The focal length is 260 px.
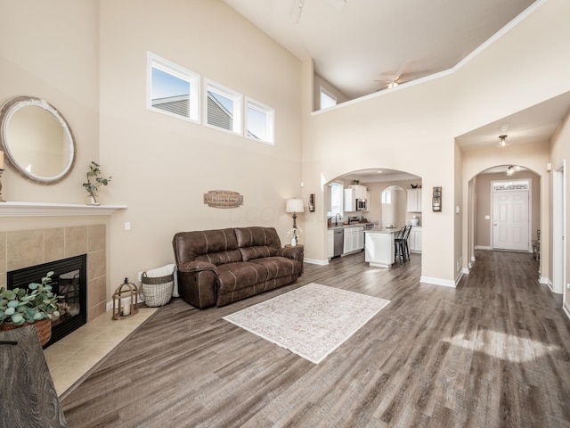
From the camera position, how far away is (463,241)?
222 inches

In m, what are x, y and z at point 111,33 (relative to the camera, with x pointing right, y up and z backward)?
(-2.30, 2.40, -3.40)

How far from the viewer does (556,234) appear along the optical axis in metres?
4.02

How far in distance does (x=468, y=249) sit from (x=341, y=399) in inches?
212

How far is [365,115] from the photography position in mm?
5539

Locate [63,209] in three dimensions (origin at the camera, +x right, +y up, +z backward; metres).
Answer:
(-2.28, 0.04, -2.64)

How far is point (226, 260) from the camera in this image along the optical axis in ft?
14.1

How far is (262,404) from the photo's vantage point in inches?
69.4

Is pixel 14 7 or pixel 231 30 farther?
pixel 231 30

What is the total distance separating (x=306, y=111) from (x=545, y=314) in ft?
19.2

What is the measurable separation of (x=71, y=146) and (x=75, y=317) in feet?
6.28

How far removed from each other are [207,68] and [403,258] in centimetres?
645

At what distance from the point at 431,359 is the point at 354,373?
2.47ft

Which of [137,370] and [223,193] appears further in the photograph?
[223,193]

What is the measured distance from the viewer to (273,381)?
2.00 meters

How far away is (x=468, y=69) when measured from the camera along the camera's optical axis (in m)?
4.07

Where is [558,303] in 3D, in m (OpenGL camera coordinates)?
(3.84, -1.26, -3.59)

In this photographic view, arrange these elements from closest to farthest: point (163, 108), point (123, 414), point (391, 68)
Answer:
point (123, 414) → point (163, 108) → point (391, 68)

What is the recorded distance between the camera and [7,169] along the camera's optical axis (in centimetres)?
227

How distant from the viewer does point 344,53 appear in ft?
20.6

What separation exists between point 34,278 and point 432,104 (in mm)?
6117

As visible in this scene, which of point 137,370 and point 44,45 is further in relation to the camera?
point 44,45

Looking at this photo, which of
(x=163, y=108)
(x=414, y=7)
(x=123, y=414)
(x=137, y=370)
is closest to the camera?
(x=123, y=414)
